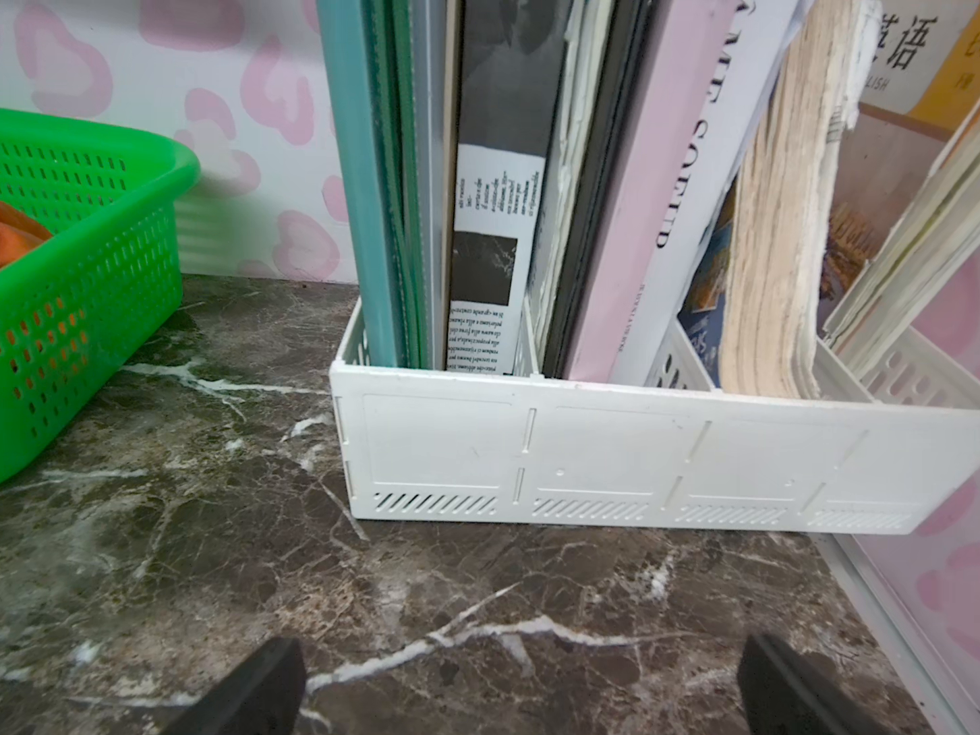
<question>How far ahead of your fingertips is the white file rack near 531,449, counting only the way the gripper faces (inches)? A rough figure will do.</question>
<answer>5 in</answer>
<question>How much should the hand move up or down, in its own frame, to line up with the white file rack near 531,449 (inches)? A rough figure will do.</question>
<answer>1 in down</answer>
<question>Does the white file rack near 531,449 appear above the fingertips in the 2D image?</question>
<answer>yes</answer>
